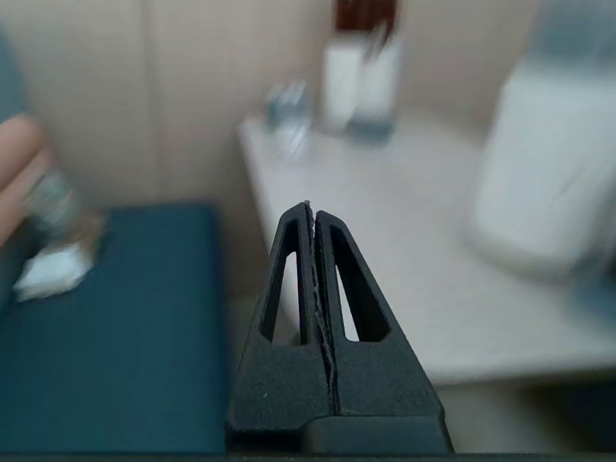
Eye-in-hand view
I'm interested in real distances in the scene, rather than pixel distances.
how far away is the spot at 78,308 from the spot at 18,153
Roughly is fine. 18 inches
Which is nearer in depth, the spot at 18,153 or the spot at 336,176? The spot at 336,176
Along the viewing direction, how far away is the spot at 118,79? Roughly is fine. 52 inches
